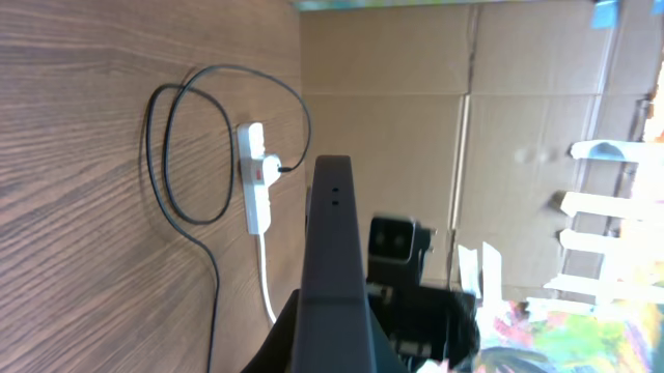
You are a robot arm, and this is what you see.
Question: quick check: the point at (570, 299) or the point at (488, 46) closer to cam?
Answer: The point at (488, 46)

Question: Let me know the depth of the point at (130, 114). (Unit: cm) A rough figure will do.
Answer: Around 35 cm

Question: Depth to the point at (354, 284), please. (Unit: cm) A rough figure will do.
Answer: Around 8 cm

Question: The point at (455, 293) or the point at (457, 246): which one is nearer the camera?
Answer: The point at (455, 293)

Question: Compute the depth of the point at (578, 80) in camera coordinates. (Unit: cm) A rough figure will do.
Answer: Around 82 cm

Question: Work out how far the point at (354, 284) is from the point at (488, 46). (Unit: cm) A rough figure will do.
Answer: Around 92 cm

